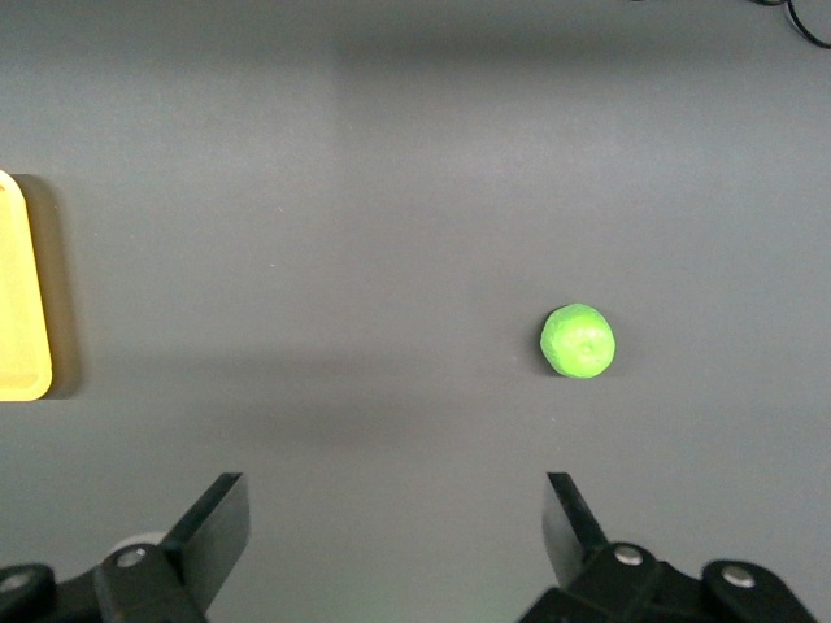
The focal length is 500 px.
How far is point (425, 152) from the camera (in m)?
0.53
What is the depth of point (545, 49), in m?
0.51
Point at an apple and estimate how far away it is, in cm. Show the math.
Pixel: (579, 343)
Edges: (553, 310), (602, 373)
Size in pixels = sqrt((602 - 553)^2 + (373 - 310)^2) = 80 px
Actual size ≈ 8.1 cm
Distance from the camera = focal length * actual size / size in pixels = 500 * 8.1 / 80 = 50.6 cm
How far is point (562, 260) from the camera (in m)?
0.55
